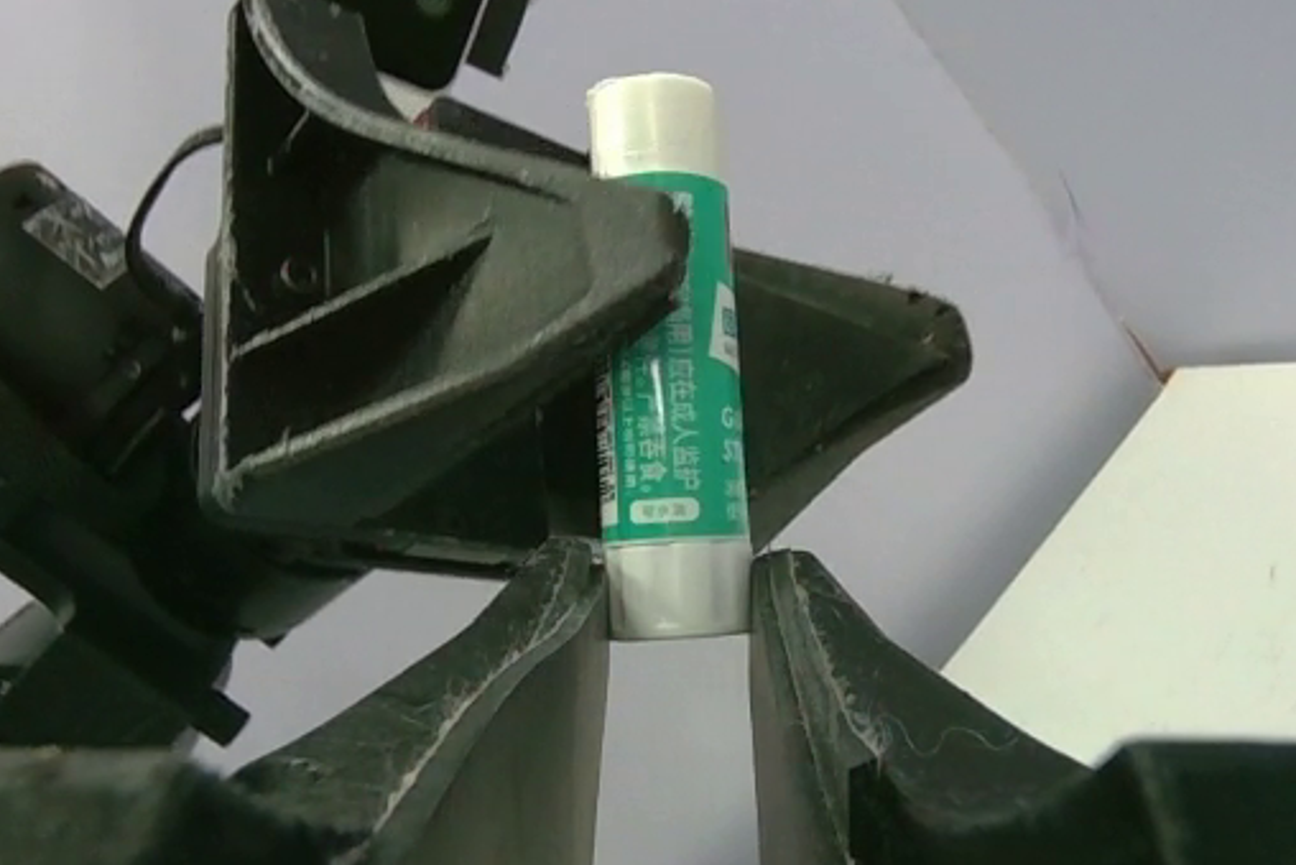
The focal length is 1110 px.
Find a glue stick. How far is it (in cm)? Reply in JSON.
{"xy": [667, 386], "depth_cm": 13.8}
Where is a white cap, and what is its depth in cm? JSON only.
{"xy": [651, 110], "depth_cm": 14.5}
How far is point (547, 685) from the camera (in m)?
0.096
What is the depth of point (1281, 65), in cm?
62.6
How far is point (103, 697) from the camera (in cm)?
24.9
